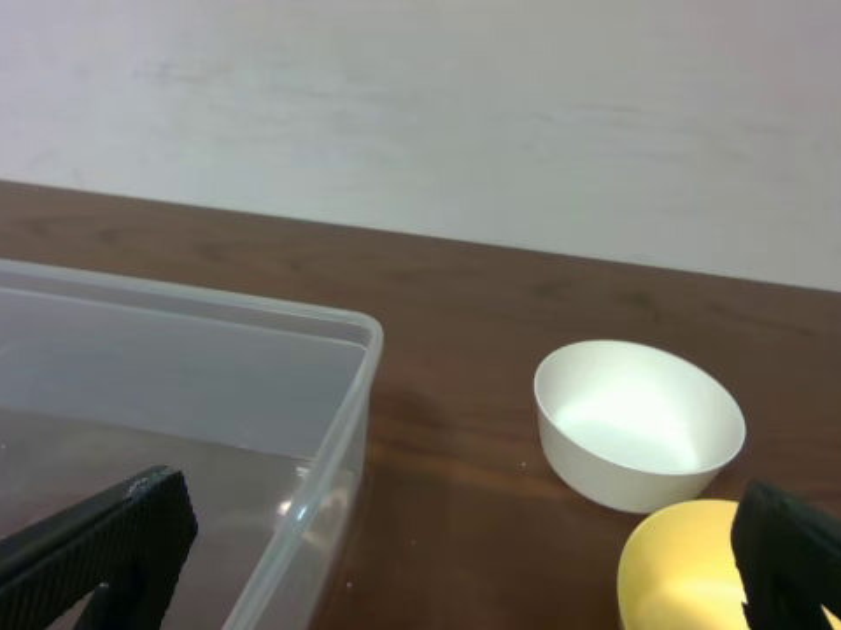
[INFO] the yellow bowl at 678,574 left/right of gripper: right
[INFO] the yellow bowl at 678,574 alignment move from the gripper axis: 108 mm to the right, 157 mm down
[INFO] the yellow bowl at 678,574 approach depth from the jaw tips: 124 mm
